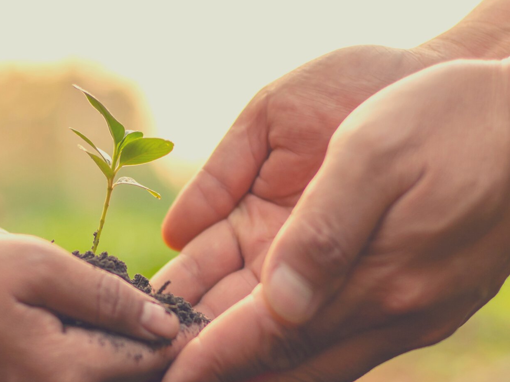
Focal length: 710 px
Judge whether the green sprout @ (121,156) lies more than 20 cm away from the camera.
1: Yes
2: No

1: Yes

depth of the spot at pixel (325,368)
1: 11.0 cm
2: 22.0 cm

2: 22.0 cm

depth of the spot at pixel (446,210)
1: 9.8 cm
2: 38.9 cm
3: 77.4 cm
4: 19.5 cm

4: 19.5 cm

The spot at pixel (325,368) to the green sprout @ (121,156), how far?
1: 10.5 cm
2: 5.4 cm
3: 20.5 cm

1: 10.5 cm

